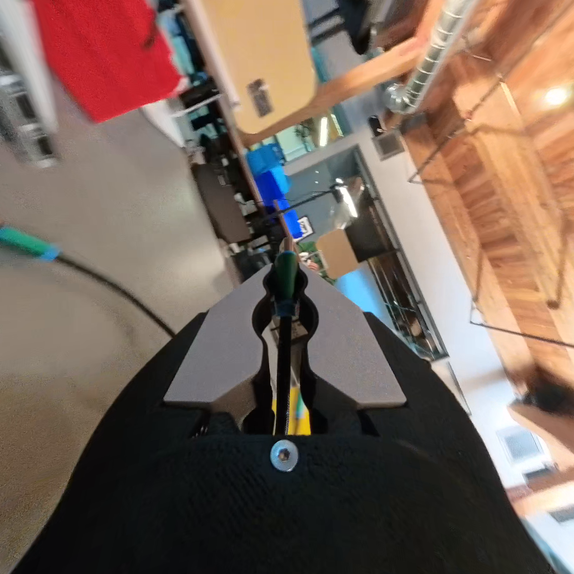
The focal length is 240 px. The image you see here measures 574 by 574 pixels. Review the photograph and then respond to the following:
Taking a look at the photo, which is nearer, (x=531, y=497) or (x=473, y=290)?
(x=531, y=497)

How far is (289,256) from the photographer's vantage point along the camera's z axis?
11.7 centimetres

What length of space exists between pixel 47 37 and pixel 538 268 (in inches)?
142.64

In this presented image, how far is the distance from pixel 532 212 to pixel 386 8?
9.365ft

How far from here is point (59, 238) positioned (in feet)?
0.649

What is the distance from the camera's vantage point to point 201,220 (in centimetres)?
54.3

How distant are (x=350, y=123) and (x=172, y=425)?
15.882 ft

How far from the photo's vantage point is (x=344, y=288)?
4.032 meters

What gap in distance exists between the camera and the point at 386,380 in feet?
0.229

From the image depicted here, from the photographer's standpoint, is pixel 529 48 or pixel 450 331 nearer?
pixel 529 48

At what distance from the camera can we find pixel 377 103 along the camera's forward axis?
3865mm

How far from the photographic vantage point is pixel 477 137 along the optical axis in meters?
2.568

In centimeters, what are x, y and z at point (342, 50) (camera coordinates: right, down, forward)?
(89.0, -380.9, 391.6)

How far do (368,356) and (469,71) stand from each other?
12.550ft

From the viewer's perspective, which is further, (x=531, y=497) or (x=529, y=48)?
(x=531, y=497)

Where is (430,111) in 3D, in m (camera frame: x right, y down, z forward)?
(2.119, -2.587, 3.594)

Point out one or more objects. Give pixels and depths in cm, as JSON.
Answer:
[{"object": "loose plug", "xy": [26, 242], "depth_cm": 16.4}, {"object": "green HDMI plug", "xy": [287, 270], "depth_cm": 11.6}]

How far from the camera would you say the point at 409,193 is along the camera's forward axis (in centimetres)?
385.4
